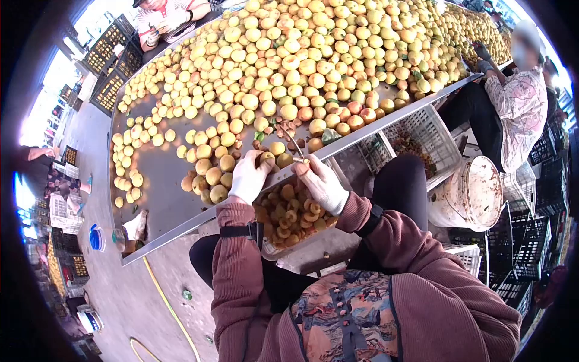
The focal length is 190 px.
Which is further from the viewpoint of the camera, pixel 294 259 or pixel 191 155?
pixel 294 259

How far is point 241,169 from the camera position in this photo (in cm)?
37.2

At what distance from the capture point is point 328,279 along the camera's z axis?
310 mm

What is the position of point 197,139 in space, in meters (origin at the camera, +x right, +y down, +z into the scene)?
(-0.310, -0.108, 0.494)

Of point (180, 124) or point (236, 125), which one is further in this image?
point (180, 124)

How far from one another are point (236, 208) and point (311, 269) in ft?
1.974

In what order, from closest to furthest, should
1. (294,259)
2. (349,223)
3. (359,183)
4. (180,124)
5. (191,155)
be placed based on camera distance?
(349,223) < (191,155) < (180,124) < (294,259) < (359,183)

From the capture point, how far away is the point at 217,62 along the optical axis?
0.506 metres

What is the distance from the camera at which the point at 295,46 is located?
1.536 feet

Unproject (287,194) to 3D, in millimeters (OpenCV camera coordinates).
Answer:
(-45, 68, 651)

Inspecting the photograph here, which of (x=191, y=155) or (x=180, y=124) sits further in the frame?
(x=180, y=124)

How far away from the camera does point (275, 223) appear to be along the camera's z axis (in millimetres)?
622

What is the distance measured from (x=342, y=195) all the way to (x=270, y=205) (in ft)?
1.288

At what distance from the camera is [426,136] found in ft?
2.582

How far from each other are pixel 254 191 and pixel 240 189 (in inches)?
1.21

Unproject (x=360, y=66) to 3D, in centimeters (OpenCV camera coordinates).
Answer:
(19.7, -35.7, 51.4)

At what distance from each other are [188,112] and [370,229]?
2.125ft

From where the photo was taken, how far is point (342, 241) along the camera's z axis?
0.824 m

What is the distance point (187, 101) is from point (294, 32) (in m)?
0.437

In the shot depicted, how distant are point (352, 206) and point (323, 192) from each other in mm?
61

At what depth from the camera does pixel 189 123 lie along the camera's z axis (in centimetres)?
56.3

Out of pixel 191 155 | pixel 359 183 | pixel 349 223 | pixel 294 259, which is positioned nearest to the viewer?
pixel 349 223

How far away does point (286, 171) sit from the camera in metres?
0.432
